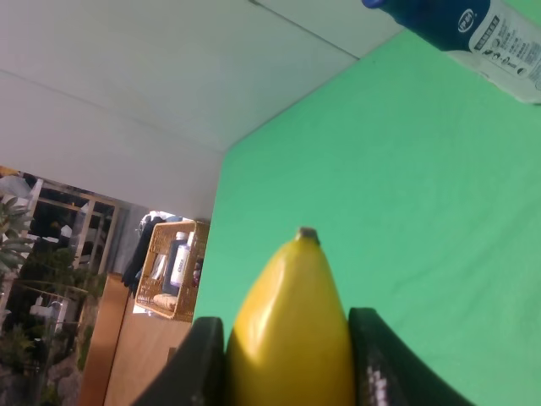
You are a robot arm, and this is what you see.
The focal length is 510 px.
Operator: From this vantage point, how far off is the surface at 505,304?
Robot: Close to 380 mm.
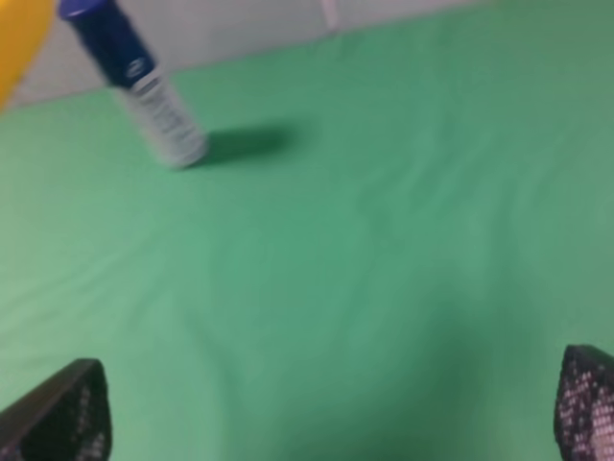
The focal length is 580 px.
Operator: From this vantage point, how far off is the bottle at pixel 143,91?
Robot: Close to 499 mm.
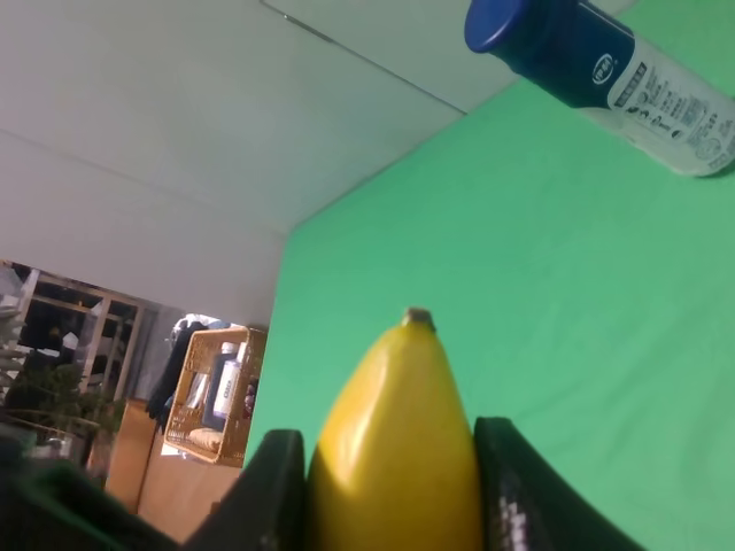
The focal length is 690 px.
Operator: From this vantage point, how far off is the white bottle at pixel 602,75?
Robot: Close to 352 mm.
